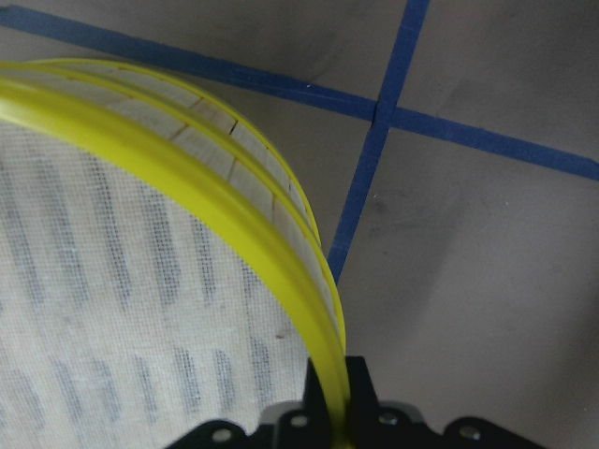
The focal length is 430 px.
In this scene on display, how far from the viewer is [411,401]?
0.284m

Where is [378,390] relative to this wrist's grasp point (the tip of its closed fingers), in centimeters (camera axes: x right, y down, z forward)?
(3.7, 4.9, 11.9)

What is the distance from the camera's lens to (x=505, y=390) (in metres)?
0.285

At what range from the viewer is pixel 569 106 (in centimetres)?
21.6

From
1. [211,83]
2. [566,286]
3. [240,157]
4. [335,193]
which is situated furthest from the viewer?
[566,286]

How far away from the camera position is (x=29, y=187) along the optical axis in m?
0.134

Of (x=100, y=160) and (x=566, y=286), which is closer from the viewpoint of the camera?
(x=100, y=160)

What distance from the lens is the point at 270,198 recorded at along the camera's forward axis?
0.391ft

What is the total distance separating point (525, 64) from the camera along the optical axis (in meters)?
0.207

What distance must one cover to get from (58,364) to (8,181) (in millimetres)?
73

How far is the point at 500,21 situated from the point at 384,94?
6.1cm

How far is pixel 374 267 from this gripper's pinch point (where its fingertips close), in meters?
0.096

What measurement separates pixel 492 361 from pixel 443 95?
17.2 cm

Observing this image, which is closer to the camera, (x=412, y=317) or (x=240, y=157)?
(x=240, y=157)

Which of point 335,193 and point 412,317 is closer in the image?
point 335,193

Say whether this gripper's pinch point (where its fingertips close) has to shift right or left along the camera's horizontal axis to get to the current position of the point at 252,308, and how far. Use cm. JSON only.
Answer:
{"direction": "left", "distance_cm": 2.9}

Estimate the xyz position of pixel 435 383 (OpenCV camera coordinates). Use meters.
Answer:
(0.084, 0.104, 0.279)

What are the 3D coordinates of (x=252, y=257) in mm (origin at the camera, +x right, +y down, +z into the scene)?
(-13, 9, 104)

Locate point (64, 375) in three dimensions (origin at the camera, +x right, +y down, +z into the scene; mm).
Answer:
(-92, 59, 165)

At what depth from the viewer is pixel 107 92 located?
0.102m

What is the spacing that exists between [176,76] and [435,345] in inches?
8.35

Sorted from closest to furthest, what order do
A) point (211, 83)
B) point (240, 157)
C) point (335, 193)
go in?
point (240, 157) < point (211, 83) < point (335, 193)

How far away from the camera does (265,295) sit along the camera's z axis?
0.491 feet

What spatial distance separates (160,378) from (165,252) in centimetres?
5.4

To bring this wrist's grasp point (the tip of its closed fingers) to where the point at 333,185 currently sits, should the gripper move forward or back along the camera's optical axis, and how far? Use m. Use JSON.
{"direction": "forward", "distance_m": 0.065}

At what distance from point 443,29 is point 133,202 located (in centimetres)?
15.7

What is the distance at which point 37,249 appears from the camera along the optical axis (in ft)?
0.472
